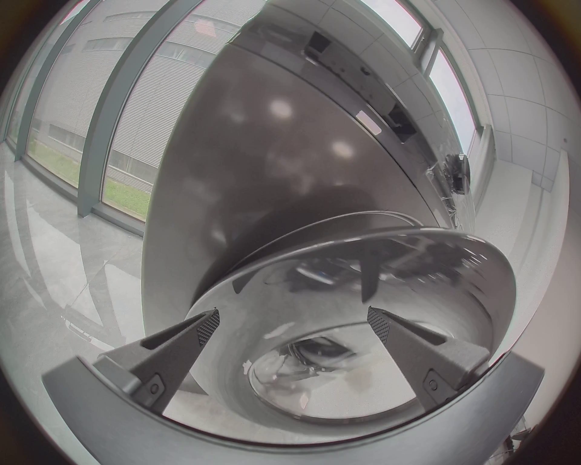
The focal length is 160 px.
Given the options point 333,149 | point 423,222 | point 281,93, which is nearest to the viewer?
point 281,93

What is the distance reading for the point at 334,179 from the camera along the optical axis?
13.7 centimetres

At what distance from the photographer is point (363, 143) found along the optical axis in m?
0.125

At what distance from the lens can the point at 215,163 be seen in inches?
4.34

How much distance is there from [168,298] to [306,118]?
240 mm

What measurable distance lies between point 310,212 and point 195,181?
104 millimetres

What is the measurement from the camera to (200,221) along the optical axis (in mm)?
129

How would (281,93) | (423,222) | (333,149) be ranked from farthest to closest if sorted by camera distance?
(423,222)
(333,149)
(281,93)

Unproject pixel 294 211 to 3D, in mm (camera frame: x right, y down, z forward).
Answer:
(5, -19, 144)

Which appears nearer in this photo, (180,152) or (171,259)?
(180,152)

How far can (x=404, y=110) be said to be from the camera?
0.108 meters

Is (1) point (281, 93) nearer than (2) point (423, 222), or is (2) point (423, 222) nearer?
(1) point (281, 93)

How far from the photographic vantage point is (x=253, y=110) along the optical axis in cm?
9.8

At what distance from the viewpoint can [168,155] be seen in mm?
98

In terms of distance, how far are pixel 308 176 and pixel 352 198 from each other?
2.09 inches

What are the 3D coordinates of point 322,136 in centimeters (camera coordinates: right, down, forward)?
(2.7, -7.9, 11.7)

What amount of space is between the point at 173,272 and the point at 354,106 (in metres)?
0.237

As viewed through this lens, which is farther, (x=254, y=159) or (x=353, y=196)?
(x=353, y=196)

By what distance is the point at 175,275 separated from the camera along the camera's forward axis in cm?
14.5

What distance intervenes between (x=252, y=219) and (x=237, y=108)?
0.091 m

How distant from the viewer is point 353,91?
10.1 centimetres

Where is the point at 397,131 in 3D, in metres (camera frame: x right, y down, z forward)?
(0.107, -0.100, 0.121)

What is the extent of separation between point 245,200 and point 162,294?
6.10 inches
